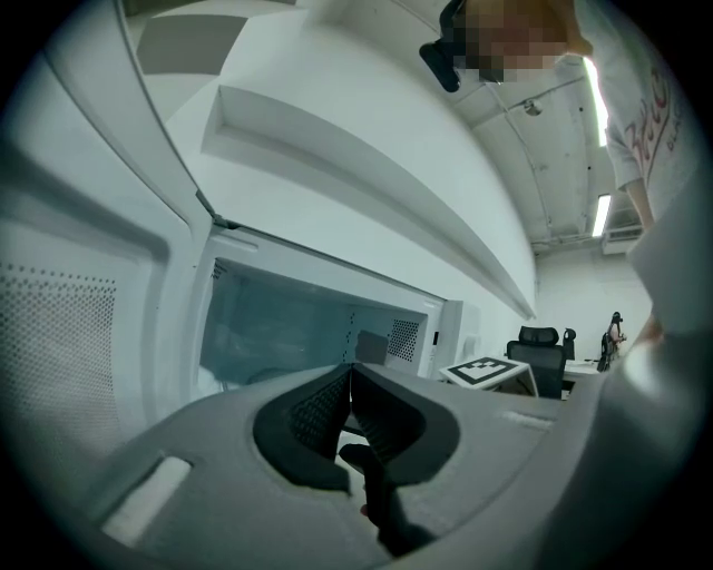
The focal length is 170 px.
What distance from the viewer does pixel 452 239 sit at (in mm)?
898

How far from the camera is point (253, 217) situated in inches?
16.48

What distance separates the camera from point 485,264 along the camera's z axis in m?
1.091

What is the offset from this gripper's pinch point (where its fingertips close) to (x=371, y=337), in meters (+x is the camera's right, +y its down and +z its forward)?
(0.033, 0.067, 0.241)

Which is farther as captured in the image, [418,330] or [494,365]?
[418,330]

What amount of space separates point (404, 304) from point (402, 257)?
51.0 cm

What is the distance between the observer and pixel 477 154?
1.096 metres

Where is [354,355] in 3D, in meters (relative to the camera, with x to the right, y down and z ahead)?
(0.005, 0.178, 0.385)

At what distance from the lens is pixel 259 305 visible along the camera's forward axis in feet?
1.171

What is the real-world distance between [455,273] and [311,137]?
3.202 ft

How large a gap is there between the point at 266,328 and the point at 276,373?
11.0 centimetres

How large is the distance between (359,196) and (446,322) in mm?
542

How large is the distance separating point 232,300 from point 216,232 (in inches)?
9.60

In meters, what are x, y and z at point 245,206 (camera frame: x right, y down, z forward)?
(-0.305, -0.217, 0.408)

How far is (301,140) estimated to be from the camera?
458mm

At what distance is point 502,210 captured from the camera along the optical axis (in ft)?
4.139

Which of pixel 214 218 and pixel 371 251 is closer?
pixel 214 218

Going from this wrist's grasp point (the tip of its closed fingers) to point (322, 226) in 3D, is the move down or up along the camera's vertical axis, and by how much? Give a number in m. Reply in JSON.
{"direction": "up", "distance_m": 0.234}

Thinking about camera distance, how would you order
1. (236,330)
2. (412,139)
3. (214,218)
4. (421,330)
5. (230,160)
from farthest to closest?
1. (412,139)
2. (230,160)
3. (236,330)
4. (421,330)
5. (214,218)

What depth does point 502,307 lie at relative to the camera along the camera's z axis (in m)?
1.467

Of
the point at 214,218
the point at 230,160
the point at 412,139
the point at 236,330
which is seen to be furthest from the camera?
the point at 412,139

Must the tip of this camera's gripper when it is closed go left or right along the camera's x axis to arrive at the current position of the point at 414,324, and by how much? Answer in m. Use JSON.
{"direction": "right", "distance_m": 0.096}

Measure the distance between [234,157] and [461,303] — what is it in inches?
27.88

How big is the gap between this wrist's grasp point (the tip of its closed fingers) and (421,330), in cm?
17.4

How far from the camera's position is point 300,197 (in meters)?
0.489

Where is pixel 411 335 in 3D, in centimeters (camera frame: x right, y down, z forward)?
(9.8, 8.9, 26.3)
